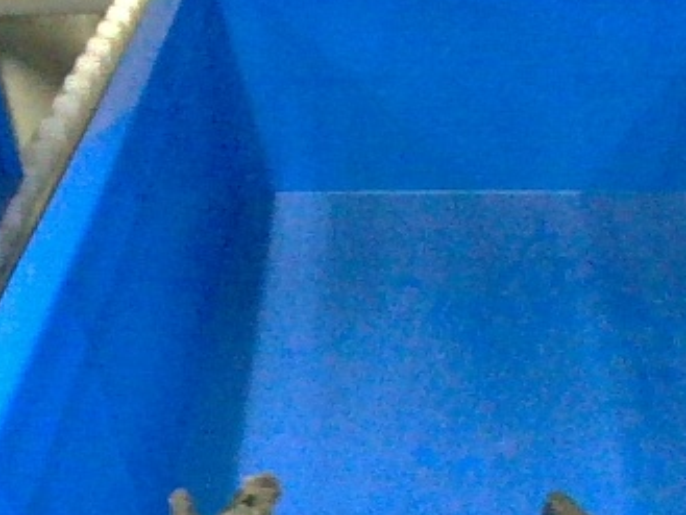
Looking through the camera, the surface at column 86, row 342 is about 25.8 cm away.
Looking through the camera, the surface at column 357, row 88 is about 52.3 cm away.
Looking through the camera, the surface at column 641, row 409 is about 41.2 cm away.
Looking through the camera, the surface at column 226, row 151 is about 50.2 cm away.
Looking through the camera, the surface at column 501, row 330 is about 46.1 cm away.
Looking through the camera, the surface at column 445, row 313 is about 47.3 cm away.
